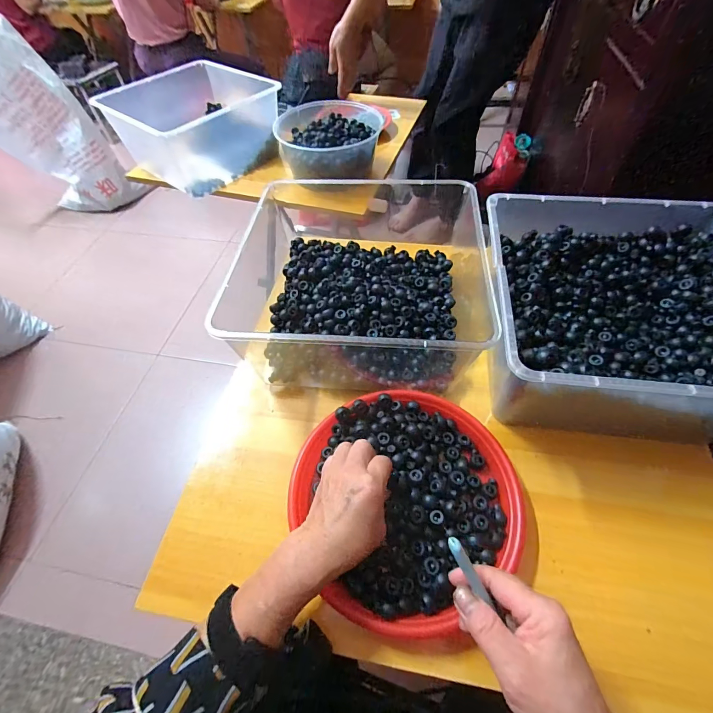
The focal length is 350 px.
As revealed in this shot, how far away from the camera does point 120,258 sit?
1505 millimetres

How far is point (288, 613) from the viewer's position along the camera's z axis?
10.79 inches

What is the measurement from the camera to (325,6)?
1.510 m

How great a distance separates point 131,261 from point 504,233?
1.553 metres

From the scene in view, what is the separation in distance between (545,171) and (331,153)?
39.89 inches

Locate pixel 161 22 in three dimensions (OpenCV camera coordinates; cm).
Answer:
(-96.9, -165.8, 176.1)

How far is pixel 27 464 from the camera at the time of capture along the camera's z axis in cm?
98.0

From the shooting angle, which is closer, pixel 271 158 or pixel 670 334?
pixel 670 334

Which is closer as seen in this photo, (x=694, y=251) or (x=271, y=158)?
(x=694, y=251)

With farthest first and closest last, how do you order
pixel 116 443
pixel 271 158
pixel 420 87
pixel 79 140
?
pixel 79 140, pixel 420 87, pixel 116 443, pixel 271 158

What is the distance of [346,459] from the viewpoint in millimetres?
353

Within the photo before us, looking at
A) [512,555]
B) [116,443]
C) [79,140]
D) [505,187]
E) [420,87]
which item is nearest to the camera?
[512,555]

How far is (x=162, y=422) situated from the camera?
43.60 inches

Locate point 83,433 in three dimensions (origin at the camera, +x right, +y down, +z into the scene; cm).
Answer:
(-76.6, 21.6, 99.4)

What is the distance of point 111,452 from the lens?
0.996 metres

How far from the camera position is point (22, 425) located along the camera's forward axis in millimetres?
1031

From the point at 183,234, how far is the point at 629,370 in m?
2.183

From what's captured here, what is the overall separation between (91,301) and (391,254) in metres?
1.384

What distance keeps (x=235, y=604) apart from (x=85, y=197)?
2152 millimetres

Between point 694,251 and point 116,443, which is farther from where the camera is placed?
point 116,443

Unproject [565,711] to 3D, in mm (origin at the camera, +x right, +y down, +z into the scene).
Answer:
(122, 208, 207)

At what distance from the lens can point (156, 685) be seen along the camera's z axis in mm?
249

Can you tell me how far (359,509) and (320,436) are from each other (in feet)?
0.413
